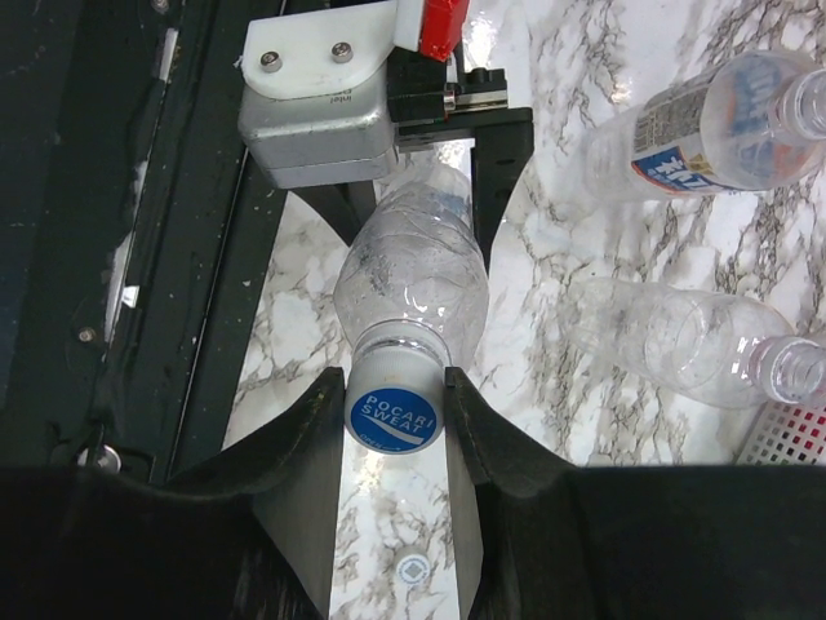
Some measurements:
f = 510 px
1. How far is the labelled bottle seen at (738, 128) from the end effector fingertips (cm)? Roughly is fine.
23 cm
